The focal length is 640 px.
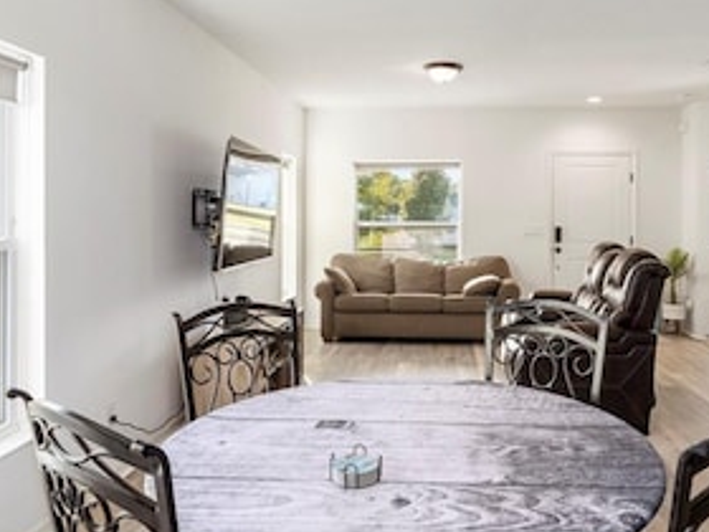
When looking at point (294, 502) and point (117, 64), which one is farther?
point (117, 64)

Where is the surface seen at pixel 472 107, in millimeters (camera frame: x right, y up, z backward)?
(1453, 1917, -7333)

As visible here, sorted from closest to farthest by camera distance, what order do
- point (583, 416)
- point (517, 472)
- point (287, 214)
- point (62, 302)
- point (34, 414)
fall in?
point (34, 414), point (517, 472), point (583, 416), point (62, 302), point (287, 214)

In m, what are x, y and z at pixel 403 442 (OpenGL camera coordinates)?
(0.14, -0.44, -1.68)

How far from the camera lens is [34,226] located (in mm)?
2793

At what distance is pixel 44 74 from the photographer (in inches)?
106

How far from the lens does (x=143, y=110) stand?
3.54m

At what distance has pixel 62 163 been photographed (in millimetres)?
2876

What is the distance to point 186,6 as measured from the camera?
12.5 ft

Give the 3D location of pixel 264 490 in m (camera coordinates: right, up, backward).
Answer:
(-0.18, -0.47, -1.43)

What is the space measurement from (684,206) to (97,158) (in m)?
6.39

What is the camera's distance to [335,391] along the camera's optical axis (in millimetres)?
2157

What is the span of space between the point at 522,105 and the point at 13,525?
6.19 metres

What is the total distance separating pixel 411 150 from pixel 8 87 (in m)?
5.42

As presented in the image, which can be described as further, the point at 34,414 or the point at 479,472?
the point at 479,472

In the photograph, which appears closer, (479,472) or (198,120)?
(479,472)

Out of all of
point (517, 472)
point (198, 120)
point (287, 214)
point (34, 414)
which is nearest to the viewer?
point (34, 414)

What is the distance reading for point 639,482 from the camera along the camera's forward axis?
4.48ft

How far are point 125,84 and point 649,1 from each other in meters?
2.94

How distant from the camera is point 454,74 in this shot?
4984 mm

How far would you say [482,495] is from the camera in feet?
4.44

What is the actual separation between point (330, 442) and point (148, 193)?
2432 mm

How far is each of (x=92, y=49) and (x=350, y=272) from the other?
455 cm
